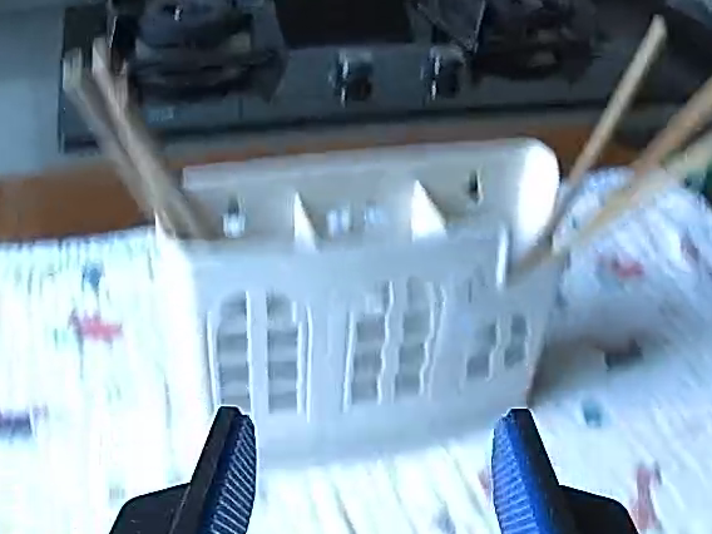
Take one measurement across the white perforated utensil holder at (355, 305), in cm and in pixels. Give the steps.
Physical size: about 14.9 cm
Opposite edges: (354, 153), (378, 448)
Apparent size = sqrt((378 - 354)^2 + (448 - 153)^2) = 296 px
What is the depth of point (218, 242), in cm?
30.5
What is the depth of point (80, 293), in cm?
48.4
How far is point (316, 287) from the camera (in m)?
0.321
